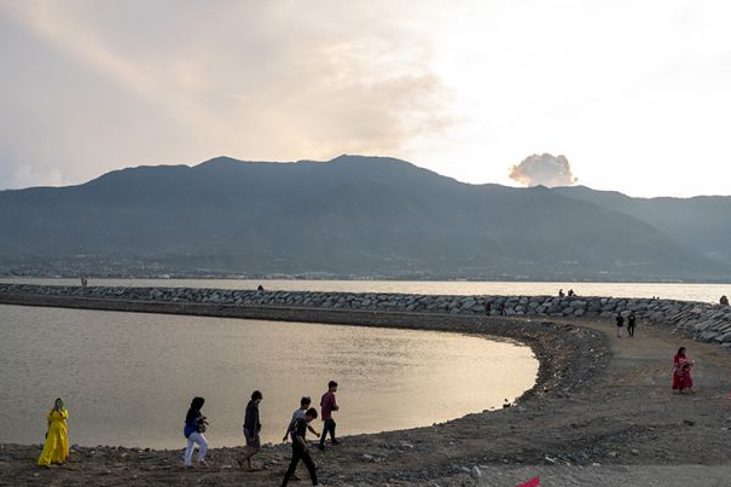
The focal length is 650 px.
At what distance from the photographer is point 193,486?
1196 centimetres

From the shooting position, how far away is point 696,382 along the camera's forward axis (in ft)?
77.9

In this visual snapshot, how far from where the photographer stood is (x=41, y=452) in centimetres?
1495

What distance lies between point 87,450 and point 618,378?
19.2 metres

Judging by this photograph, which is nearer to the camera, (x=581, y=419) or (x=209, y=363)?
(x=581, y=419)

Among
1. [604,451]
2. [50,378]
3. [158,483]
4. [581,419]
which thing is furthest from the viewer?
[50,378]

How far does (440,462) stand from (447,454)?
65 cm

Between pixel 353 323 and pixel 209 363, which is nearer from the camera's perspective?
pixel 209 363

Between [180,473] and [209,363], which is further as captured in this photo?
[209,363]

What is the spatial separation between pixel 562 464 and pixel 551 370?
775 inches

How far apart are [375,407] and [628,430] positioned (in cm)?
971

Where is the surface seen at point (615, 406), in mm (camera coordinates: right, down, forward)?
(7409, 4855, 19904)

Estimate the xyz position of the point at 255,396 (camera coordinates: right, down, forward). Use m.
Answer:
(-2.31, 3.22, 13.58)

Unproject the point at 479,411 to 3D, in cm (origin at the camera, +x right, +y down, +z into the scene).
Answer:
(394, 587, 2312)

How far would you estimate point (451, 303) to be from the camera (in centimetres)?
6514

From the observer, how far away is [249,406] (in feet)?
44.7

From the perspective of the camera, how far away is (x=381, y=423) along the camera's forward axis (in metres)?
21.1

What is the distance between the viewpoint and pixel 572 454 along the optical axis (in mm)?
14064

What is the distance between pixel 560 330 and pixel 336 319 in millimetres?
22587

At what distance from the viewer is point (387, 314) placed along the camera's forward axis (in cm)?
6172

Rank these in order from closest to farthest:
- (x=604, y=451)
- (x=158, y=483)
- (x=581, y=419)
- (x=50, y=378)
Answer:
(x=158, y=483) → (x=604, y=451) → (x=581, y=419) → (x=50, y=378)

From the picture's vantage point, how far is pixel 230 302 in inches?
3009

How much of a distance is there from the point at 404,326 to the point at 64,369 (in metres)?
31.4
